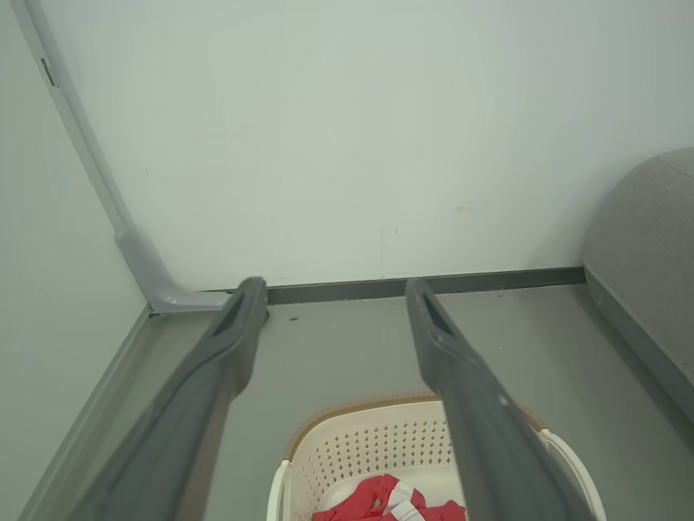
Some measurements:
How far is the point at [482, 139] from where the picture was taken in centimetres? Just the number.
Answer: 58.8
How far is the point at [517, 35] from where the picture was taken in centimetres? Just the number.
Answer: 50.5
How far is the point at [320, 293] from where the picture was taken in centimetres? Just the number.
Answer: 74.8
